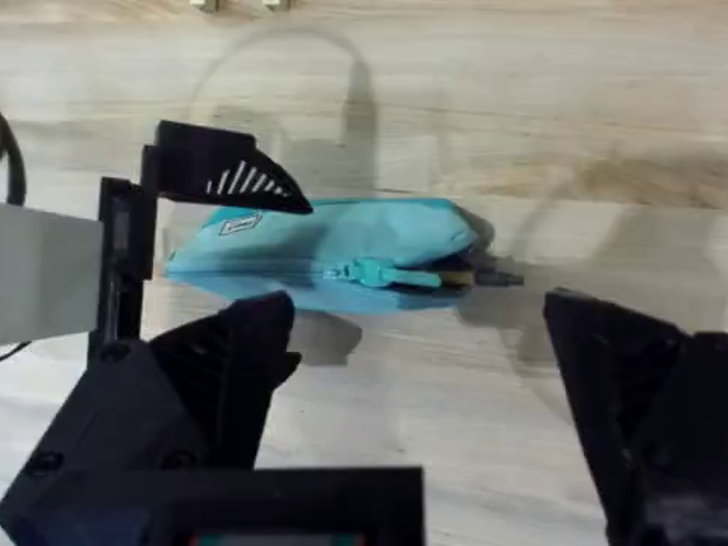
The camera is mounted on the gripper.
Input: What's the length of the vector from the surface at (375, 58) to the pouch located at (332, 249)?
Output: Looks like 169 millimetres.
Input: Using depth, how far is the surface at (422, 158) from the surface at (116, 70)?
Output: Straight line: 304 millimetres.
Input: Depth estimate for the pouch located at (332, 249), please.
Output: Maybe 381 millimetres.
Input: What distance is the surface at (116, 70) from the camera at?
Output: Approximately 528 millimetres.
